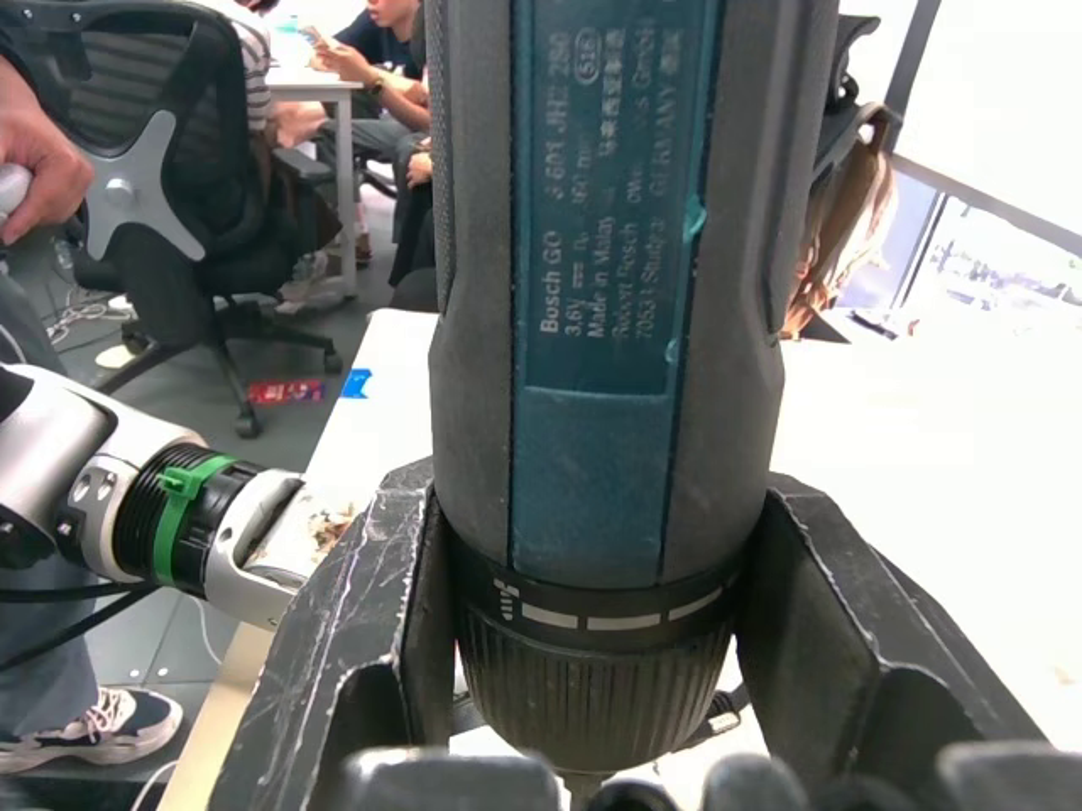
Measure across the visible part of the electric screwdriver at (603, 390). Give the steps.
True size ≈ 3.5 cm
Endpoints: (431, 390), (781, 390)
Size in pixels = 781 - 431 = 350 px
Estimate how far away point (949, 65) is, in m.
1.014
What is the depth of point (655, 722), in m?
0.081
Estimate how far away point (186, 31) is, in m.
1.053
